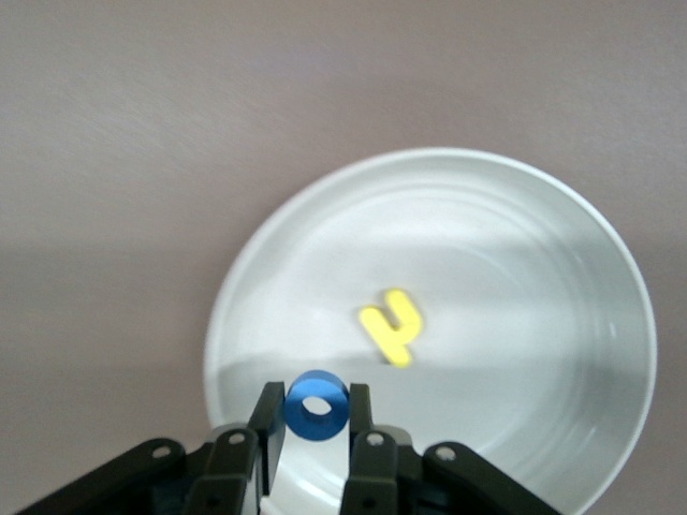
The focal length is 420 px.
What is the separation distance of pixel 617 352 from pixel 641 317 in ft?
0.07

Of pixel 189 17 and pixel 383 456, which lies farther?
pixel 189 17

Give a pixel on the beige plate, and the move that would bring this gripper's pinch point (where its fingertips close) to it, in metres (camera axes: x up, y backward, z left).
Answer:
(558,279), offset (0.050, -0.029, -0.110)

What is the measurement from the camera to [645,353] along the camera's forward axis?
0.18m

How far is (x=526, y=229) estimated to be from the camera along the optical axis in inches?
7.40

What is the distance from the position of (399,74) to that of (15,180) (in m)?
0.19

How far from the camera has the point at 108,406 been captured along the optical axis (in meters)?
0.21

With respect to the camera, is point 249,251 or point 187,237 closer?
point 249,251

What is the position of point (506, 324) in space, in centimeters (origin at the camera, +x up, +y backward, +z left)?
(-3.1, -19.9, -7.7)

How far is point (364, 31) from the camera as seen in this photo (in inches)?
7.32

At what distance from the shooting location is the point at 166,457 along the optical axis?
10.8cm

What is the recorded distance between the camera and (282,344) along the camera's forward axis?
0.644 ft

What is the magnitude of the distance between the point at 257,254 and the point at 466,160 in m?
0.10

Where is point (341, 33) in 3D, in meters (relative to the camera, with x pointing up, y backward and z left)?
(0.102, -0.186, 0.002)

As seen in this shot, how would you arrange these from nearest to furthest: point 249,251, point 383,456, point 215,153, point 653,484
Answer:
point 383,456 → point 249,251 → point 215,153 → point 653,484

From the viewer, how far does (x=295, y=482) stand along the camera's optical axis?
0.20 meters

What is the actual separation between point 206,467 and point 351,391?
2.28 inches

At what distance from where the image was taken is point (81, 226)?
0.20m
